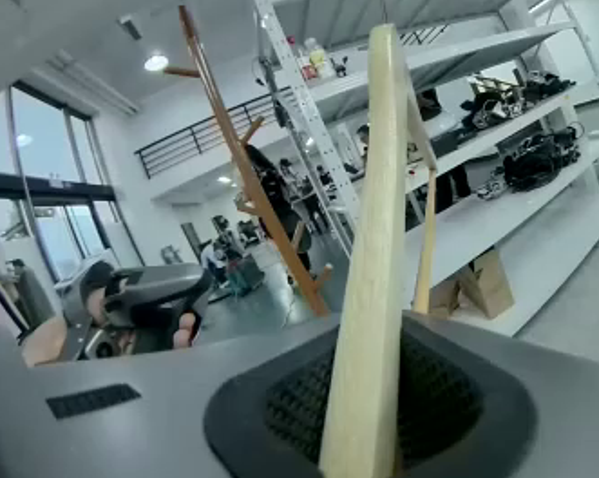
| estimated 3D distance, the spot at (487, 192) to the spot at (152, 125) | 640.6 cm |
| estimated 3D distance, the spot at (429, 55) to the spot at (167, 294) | 111.1 cm |
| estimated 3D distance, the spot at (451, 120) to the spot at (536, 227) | 112.7 cm |
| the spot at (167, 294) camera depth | 23.3 cm |
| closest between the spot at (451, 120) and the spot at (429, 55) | the spot at (429, 55) |
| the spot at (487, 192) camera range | 121.7 cm |
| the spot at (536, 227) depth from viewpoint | 145.8 cm |
